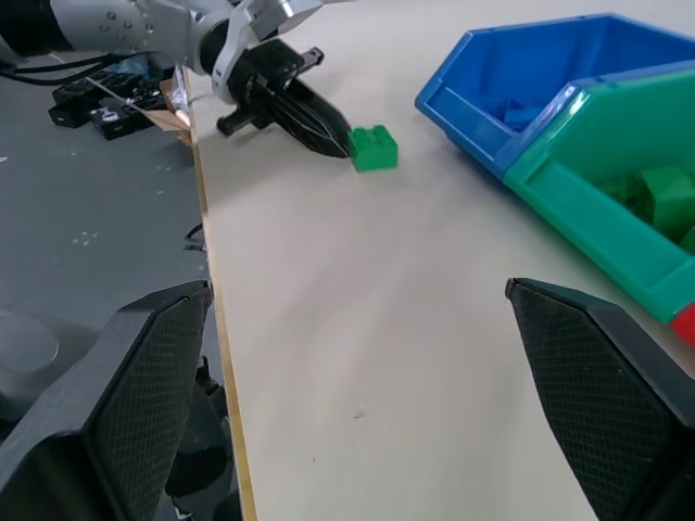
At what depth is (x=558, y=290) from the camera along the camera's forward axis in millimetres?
87

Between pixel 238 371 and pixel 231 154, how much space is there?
20.3 centimetres

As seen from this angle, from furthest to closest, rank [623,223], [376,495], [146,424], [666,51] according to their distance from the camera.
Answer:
[666,51]
[623,223]
[376,495]
[146,424]

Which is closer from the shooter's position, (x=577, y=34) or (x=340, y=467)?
(x=340, y=467)

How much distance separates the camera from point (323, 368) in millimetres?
205

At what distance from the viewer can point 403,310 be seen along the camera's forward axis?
0.23 metres

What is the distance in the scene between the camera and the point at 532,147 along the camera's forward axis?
9.97 inches

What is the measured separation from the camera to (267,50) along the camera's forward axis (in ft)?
1.11

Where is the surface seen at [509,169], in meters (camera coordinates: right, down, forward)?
(0.103, -0.054, 0.261)

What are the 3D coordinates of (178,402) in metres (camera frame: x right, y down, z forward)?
(-0.030, 0.027, 0.079)

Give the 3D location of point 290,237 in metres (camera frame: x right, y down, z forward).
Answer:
(-0.033, -0.014, 0.276)

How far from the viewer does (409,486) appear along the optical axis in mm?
165

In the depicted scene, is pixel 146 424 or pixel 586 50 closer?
pixel 146 424

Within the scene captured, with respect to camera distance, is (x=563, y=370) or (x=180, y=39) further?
(x=180, y=39)

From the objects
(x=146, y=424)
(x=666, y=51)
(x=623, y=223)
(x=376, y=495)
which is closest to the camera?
(x=146, y=424)

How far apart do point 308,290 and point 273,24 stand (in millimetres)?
214

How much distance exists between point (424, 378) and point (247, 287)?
0.11 m

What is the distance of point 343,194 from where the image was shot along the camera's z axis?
0.31 m

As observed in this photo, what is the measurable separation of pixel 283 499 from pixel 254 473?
16 millimetres

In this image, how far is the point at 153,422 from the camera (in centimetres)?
6.9

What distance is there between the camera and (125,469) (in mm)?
61

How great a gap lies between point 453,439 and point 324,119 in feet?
0.82

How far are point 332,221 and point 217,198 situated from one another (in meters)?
0.09
